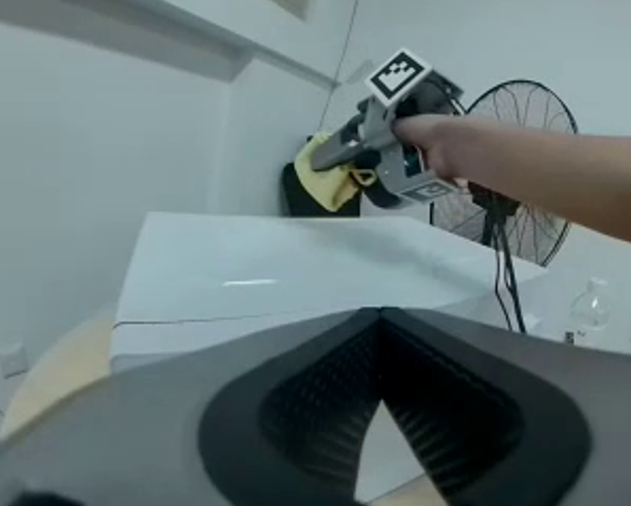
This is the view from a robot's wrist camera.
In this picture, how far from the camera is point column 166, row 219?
About 42.2 centimetres
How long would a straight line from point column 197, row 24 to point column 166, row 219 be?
About 89.7 centimetres
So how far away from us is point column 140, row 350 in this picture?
About 18.6 centimetres
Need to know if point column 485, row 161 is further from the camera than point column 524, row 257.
Nope
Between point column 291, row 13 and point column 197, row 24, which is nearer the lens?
Point column 197, row 24
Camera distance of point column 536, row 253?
About 103.5 centimetres
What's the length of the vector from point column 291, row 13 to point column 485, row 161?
About 133.5 centimetres
